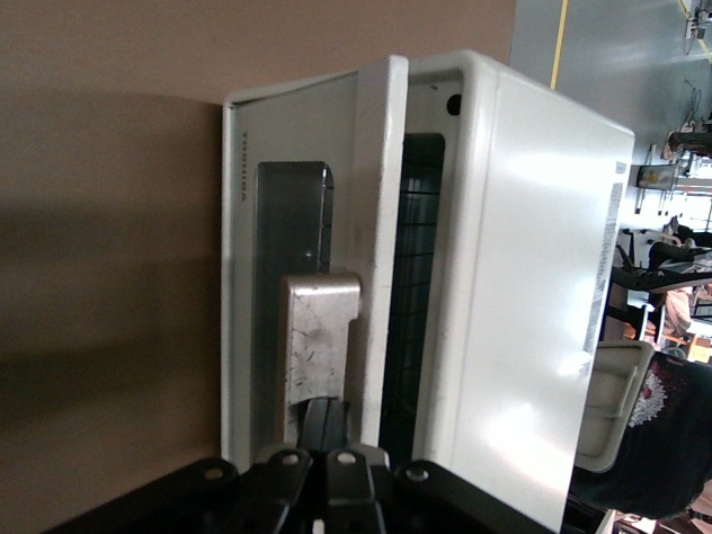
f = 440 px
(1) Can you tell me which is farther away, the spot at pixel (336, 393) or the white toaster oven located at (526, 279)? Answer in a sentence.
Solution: It would be the white toaster oven located at (526, 279).
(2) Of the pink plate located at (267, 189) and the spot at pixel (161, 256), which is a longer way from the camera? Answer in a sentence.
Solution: I don't see a pink plate.
